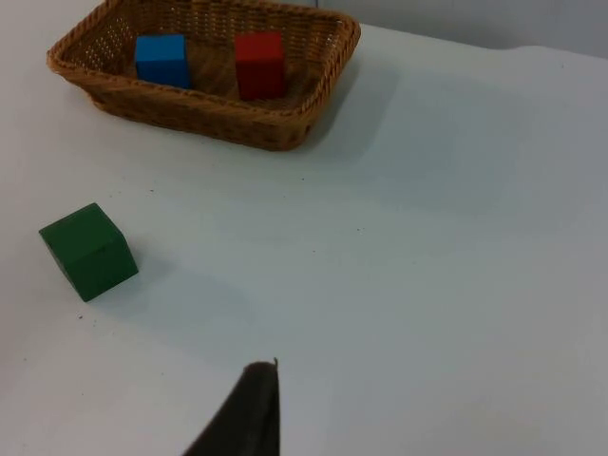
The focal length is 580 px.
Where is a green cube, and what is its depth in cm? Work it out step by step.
Pixel: (89, 249)
Edges: (70, 214), (112, 287)
Apparent size = sqrt((112 - 70)^2 + (287 - 214)^2) = 84 px
Physical size ≈ 6.7 cm
Distance = focal length * physical size / apparent size = 580 * 6.7 / 84 = 46.3 cm
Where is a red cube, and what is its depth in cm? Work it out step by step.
Pixel: (260, 57)
Edges: (257, 32), (262, 98)
Apparent size = sqrt((262 - 257)^2 + (98 - 32)^2) = 66 px
Physical size ≈ 6.7 cm
Distance = focal length * physical size / apparent size = 580 * 6.7 / 66 = 58.9 cm
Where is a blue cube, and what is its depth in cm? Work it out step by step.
Pixel: (161, 64)
Edges: (136, 63), (186, 60)
Apparent size = sqrt((186 - 136)^2 + (63 - 60)^2) = 50 px
Physical size ≈ 5.0 cm
Distance = focal length * physical size / apparent size = 580 * 5.0 / 50 = 58.0 cm
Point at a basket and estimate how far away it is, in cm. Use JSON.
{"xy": [93, 56], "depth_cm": 63.5}
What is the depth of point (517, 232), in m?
0.510
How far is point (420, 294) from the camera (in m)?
0.470
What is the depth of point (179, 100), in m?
0.547
